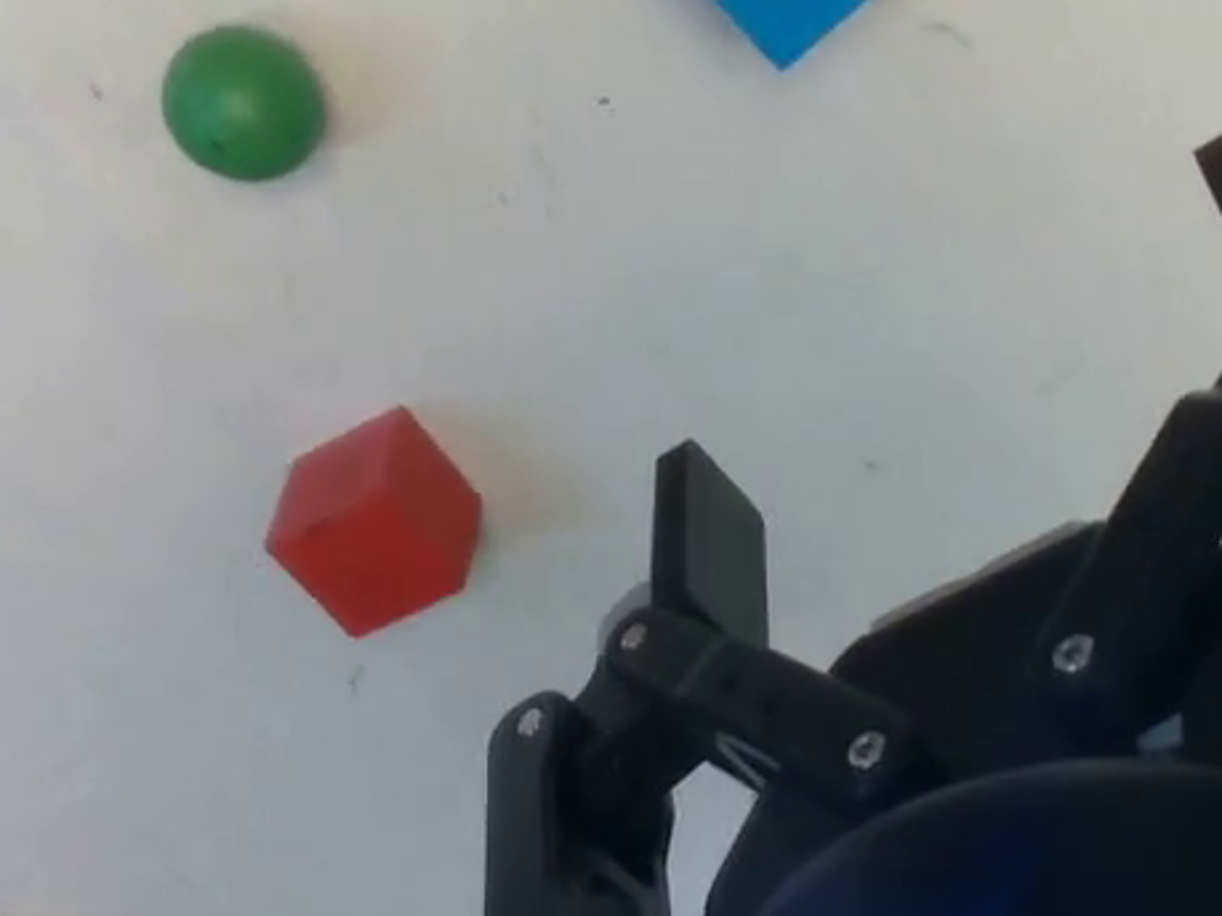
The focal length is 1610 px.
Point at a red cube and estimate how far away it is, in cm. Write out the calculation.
Pixel: (379, 520)
Edge pixels: (303, 587), (453, 462)
Apparent span = sqrt((453 - 303)^2 + (587 - 462)^2) = 195 px
Physical span: about 6.8 cm
Depth = focal length * physical span / apparent span = 1610 * 6.8 / 195 = 56.1 cm
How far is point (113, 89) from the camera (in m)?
0.49
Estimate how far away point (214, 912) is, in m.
0.74
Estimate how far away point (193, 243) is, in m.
0.53
